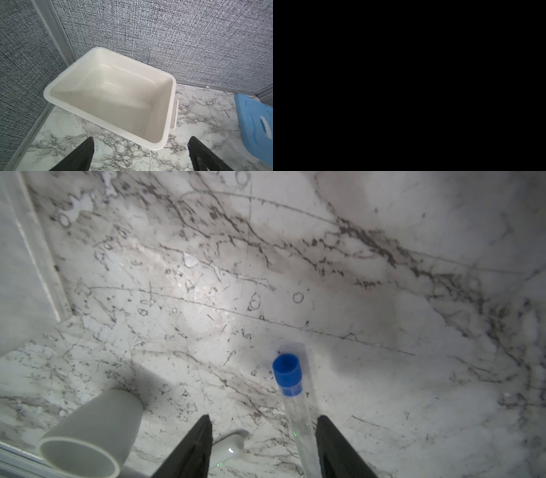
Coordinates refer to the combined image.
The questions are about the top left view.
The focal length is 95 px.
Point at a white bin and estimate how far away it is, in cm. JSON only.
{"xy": [106, 127], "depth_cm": 21.4}
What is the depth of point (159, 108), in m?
0.351
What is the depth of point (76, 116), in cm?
37.9
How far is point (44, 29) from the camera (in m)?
0.382
